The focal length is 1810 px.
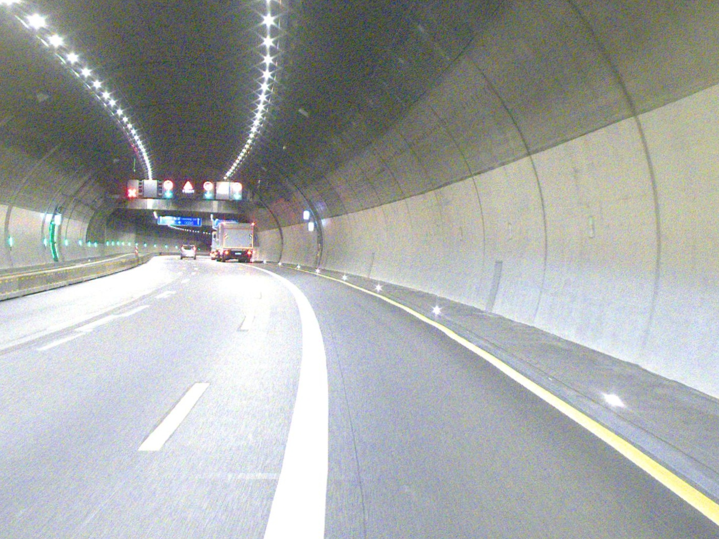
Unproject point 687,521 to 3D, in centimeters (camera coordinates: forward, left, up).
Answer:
(1016, -184, -141)

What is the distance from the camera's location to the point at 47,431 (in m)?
14.3

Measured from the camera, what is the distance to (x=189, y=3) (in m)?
50.6

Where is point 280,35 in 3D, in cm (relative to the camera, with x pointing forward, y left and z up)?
(5257, 229, 674)

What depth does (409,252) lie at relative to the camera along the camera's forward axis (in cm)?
6940

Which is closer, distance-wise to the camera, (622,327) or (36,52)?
(622,327)

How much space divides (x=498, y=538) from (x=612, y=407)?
7346 millimetres

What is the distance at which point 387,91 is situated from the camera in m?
49.4

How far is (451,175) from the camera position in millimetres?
49317

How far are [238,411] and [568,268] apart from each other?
50.3 feet

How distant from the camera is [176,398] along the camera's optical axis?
17418 millimetres

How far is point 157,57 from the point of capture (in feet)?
214

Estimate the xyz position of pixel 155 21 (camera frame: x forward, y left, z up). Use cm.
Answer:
(5480, 616, 745)

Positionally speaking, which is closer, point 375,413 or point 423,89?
point 375,413

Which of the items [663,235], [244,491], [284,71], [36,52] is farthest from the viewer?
[284,71]

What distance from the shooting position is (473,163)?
43286mm

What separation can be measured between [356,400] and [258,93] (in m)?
60.3

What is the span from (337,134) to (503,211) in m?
35.8

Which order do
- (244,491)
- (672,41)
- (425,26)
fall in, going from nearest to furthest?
(244,491) < (672,41) < (425,26)

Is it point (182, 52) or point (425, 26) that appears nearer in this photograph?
point (425, 26)

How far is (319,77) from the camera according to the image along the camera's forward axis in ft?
194

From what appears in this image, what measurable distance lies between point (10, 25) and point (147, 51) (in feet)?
44.6

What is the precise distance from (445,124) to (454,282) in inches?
338
